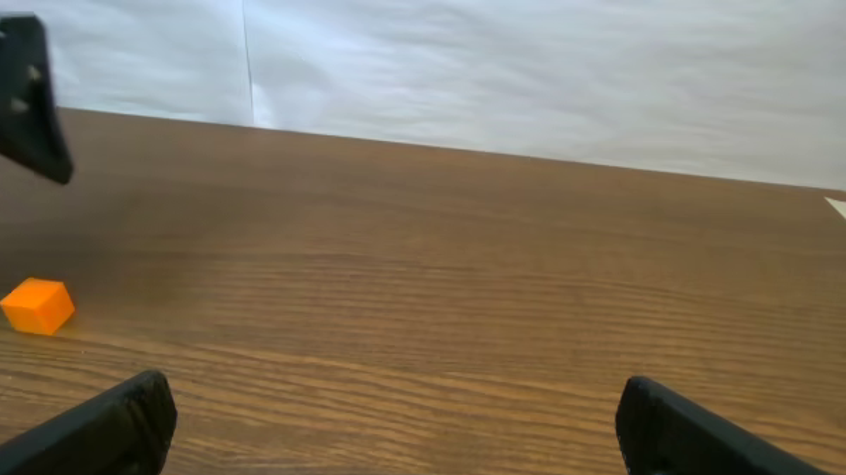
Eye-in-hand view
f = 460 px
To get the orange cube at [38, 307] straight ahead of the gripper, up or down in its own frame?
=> down
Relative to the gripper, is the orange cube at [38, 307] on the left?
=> Yes.
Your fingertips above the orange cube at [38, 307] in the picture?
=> No.
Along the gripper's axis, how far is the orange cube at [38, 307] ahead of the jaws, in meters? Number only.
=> 0.172
